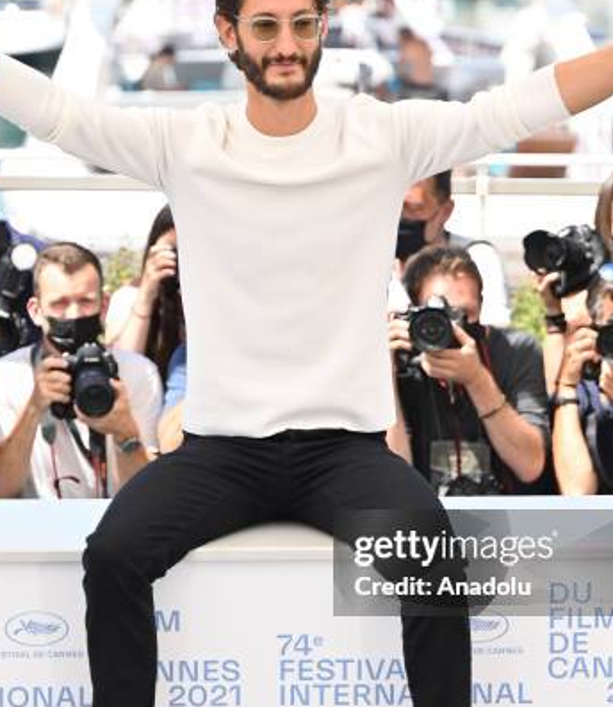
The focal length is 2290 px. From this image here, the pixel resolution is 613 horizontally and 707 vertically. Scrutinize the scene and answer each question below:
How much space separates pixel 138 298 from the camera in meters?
5.65

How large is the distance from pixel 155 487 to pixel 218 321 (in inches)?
11.6

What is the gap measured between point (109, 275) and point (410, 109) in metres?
3.26

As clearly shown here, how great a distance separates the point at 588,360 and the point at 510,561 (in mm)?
1311

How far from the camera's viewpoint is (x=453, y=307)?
198 inches

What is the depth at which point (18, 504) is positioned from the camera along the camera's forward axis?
4.11 meters

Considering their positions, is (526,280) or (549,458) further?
(526,280)

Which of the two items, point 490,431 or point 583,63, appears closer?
point 583,63

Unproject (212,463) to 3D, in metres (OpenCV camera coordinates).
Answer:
(-0.16, 0.18, 3.83)

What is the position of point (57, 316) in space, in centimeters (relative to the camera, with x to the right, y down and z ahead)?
(-56, -8, 516)

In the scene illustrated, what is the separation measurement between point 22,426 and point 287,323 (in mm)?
1252

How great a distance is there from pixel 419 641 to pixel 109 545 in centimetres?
52

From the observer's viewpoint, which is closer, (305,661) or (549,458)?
(305,661)

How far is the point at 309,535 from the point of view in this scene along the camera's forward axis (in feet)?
12.6

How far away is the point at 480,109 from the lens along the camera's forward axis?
151 inches

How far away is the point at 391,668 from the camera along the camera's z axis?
381cm

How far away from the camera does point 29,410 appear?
4847 mm

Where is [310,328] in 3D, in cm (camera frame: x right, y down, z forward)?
(1, -4, 379)

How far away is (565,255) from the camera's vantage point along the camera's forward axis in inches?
214

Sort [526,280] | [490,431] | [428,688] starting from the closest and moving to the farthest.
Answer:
[428,688]
[490,431]
[526,280]

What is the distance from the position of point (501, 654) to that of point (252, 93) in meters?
1.03

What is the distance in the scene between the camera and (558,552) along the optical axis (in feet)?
12.5

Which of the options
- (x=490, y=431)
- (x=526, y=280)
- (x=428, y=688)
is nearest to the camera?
(x=428, y=688)
